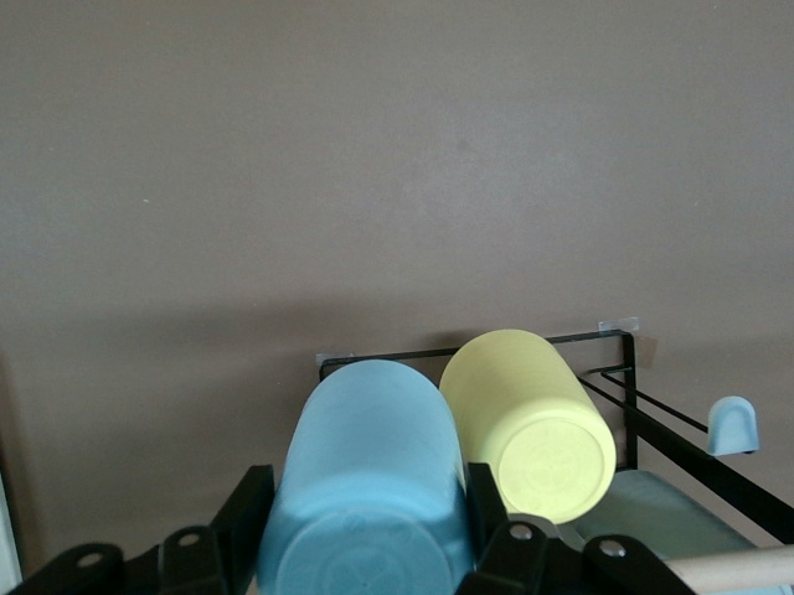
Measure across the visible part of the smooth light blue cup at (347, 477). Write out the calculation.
Physical span ≈ 5.3 cm
Opposite edges: (283, 477), (462, 477)
Apparent span = 462 - 283 = 179 px
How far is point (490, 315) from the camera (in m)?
0.35
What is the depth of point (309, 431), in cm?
16.1
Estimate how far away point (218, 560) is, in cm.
10.3
